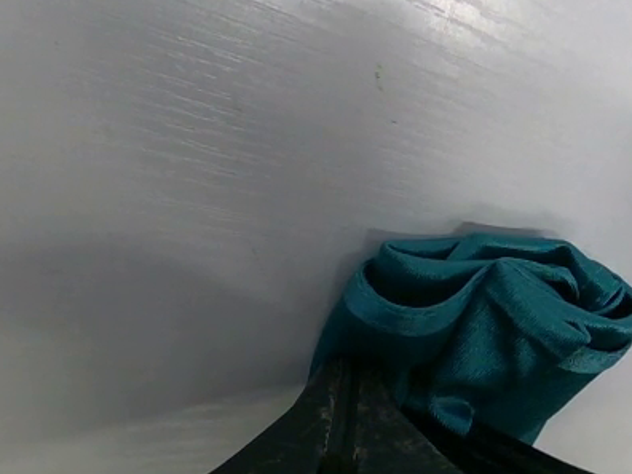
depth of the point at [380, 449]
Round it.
Approximately 9 centimeters.
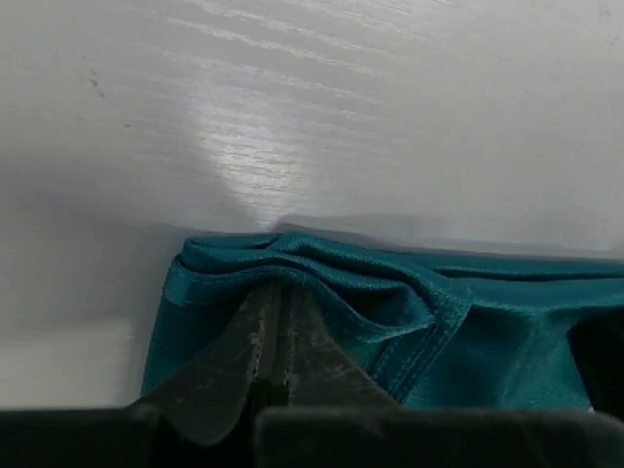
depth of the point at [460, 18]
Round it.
Approximately 14 centimeters.
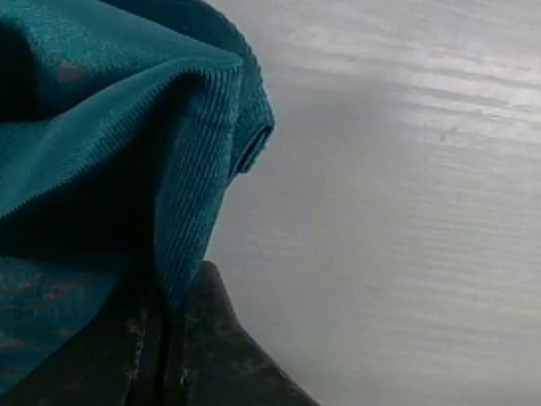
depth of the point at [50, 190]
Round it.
Approximately 15 centimeters.
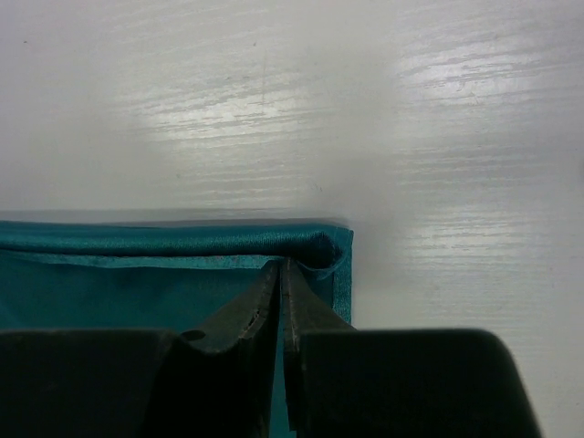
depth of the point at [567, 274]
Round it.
Approximately 15 centimeters.
